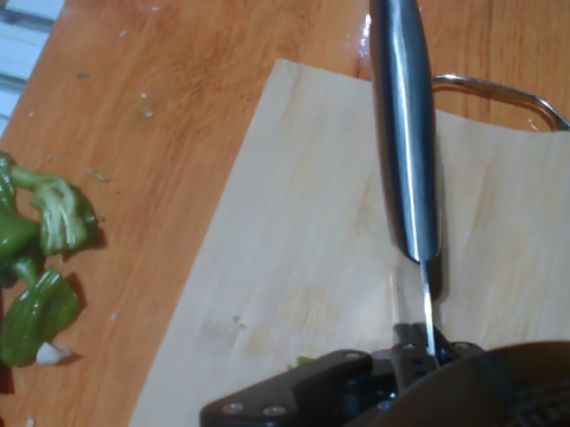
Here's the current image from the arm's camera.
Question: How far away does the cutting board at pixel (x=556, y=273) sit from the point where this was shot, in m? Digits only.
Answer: 0.256

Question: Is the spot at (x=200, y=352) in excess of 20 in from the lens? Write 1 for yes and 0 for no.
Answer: 0

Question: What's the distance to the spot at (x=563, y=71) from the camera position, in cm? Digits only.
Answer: 30.0

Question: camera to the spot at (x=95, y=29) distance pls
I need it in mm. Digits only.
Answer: 349

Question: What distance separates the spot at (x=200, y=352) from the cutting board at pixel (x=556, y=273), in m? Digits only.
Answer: 0.179

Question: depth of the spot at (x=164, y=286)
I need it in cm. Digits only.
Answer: 29.5

